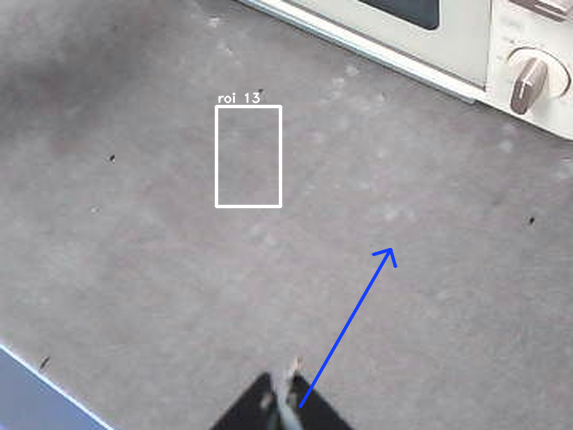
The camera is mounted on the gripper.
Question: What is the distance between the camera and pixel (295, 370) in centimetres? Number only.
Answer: 44.0

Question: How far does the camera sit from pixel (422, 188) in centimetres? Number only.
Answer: 47.9

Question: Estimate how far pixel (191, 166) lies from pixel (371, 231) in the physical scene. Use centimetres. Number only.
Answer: 14.3

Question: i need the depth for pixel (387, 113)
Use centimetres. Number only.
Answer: 51.0

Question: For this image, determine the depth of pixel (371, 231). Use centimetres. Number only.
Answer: 47.2

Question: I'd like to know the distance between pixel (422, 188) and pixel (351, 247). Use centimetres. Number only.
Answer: 6.2

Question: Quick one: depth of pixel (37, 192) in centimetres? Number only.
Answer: 54.0

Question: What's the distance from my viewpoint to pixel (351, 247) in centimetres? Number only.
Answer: 47.0

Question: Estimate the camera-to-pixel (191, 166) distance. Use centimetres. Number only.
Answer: 52.3

